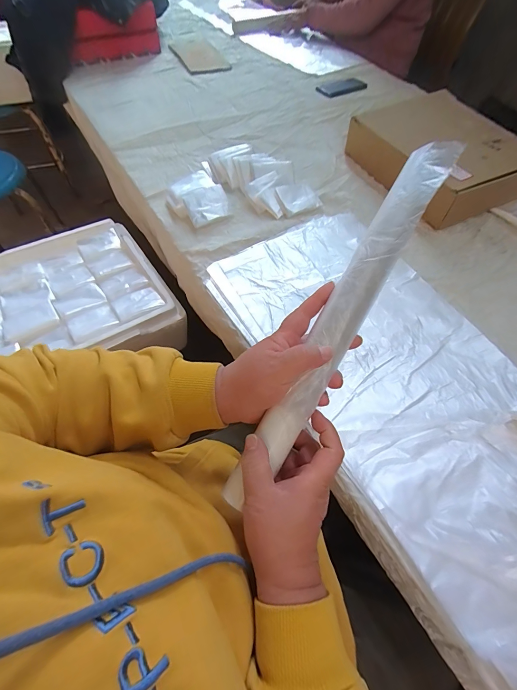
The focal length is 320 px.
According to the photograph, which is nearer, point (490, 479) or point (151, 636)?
point (151, 636)

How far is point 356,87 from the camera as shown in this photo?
910 mm

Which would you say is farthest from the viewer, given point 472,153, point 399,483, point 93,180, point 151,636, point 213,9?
point 93,180

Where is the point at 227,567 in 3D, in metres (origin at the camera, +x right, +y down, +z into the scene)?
(-0.025, 0.183, 0.266)

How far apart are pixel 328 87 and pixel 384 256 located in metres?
0.876

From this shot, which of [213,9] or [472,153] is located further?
[213,9]

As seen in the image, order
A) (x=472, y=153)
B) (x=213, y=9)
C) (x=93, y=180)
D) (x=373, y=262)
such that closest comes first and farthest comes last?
(x=373, y=262) < (x=472, y=153) < (x=213, y=9) < (x=93, y=180)

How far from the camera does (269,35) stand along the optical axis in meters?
1.084

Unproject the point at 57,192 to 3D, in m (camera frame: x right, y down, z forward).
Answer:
(-0.982, -0.745, 1.573)

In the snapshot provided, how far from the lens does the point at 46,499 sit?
0.608 feet

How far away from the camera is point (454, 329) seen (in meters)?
0.506

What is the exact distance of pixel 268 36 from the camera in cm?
108.1

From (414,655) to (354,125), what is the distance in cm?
89.2

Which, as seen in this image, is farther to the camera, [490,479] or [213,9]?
[213,9]

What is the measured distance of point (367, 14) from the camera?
1041mm

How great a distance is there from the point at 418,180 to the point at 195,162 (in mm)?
547

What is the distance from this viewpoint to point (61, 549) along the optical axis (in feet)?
0.594

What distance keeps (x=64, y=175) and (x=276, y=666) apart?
6.277ft

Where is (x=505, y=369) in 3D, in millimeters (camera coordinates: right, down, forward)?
(356, 36, 464)

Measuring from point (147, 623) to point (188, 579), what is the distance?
45 millimetres

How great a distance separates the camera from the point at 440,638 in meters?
0.348

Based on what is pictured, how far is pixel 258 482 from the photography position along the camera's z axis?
27.6 centimetres

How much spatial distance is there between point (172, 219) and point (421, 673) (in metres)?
0.774
